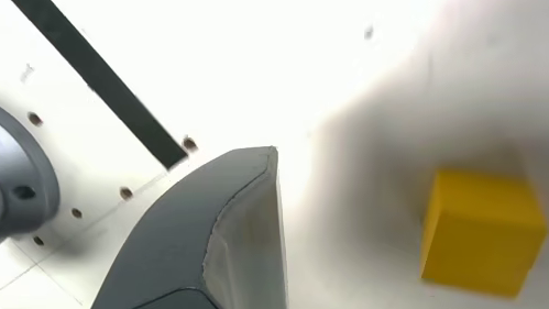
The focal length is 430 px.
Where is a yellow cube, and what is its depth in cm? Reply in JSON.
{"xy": [480, 231], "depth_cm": 17.0}
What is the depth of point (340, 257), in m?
0.251
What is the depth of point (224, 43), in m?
0.201
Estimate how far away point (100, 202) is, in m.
0.285
